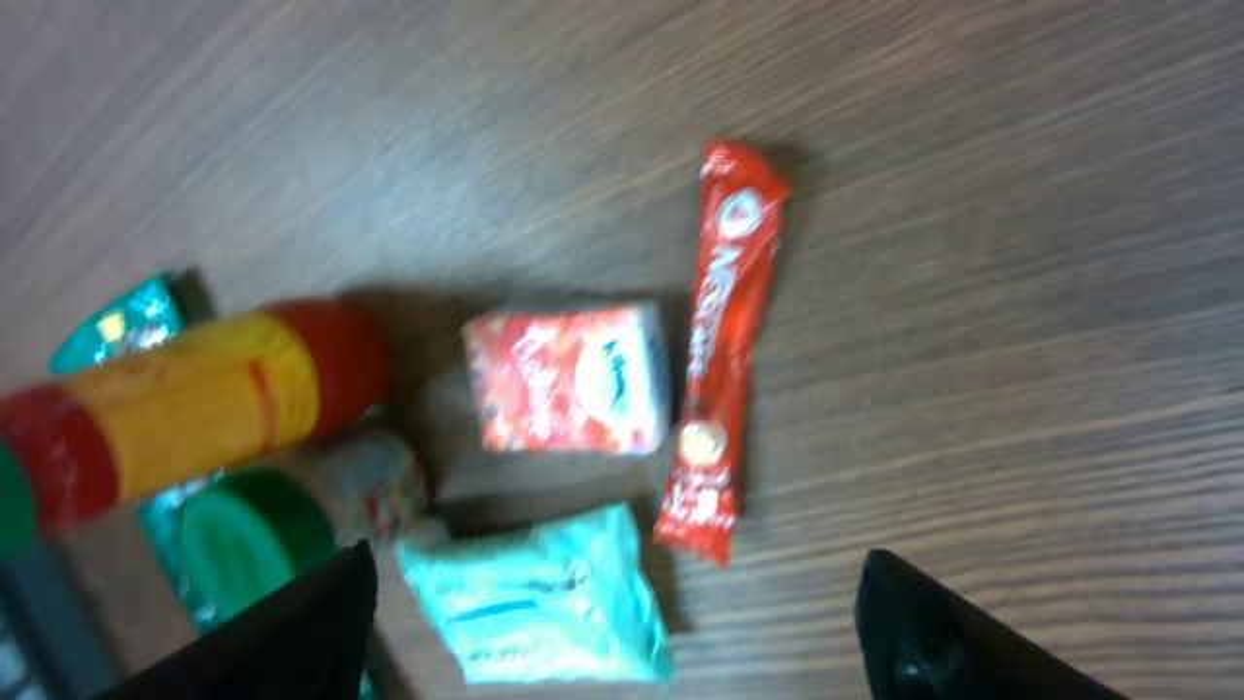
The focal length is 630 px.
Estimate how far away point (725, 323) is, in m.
0.218
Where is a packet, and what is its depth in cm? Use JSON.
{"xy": [745, 185], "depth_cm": 20.4}
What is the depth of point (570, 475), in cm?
27.7
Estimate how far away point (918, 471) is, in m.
0.221
